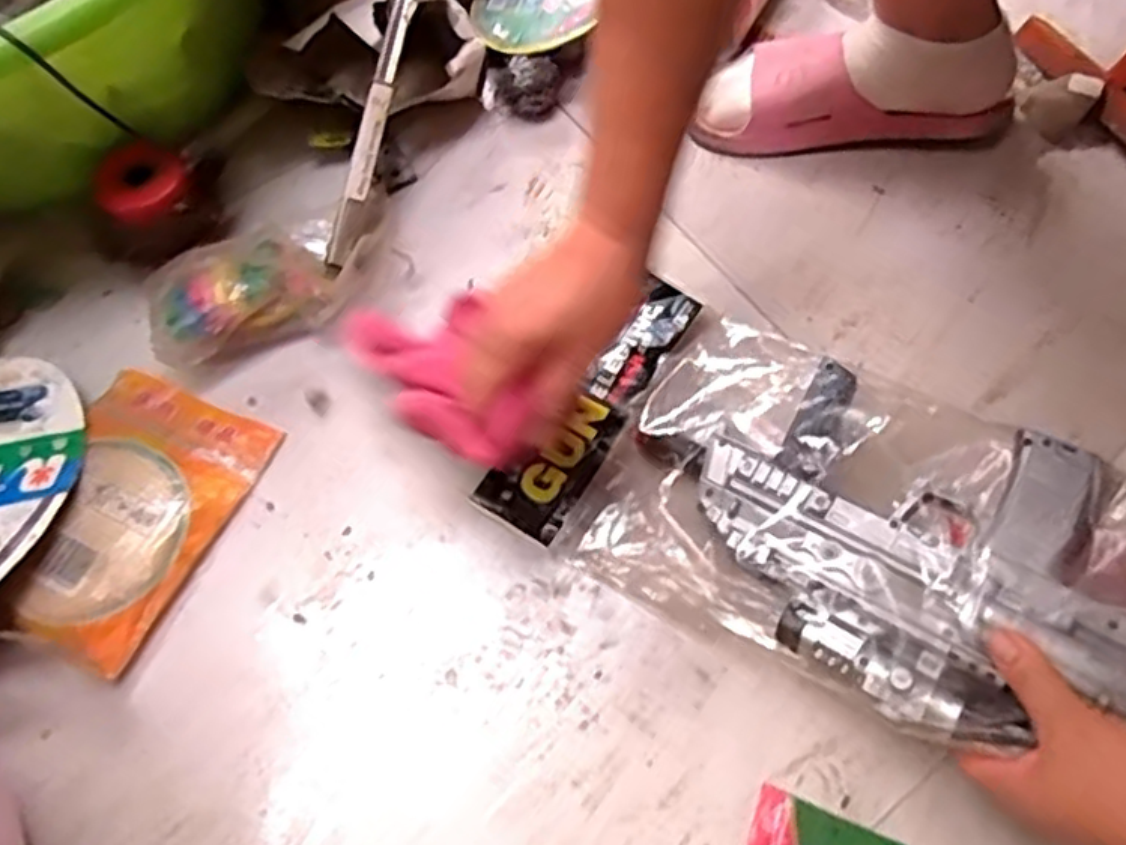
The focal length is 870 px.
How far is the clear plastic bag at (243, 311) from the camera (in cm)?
61.6
